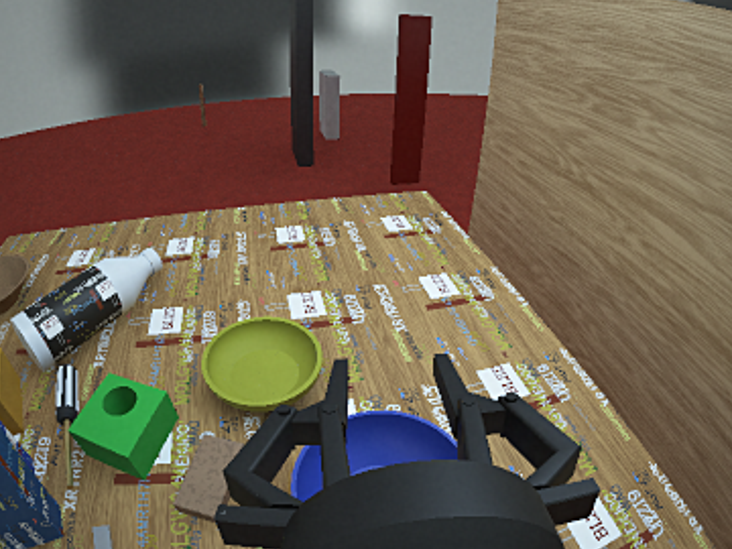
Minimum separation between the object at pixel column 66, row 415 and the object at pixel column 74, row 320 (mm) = 12
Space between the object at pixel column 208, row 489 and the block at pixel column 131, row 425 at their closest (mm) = 34
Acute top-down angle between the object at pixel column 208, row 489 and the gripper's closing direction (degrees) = 81
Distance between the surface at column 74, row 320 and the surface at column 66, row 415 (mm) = 98
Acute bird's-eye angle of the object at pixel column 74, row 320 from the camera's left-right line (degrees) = 63
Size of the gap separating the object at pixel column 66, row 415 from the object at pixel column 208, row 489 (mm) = 84
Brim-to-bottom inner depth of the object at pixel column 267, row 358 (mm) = 22
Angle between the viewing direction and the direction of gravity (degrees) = 54
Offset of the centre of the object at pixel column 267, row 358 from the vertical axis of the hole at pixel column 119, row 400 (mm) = 123
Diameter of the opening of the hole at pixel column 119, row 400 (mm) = 30
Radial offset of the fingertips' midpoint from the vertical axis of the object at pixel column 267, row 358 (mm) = 149
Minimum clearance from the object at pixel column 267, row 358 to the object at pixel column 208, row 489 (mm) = 27
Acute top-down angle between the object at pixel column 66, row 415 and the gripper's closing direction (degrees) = 62
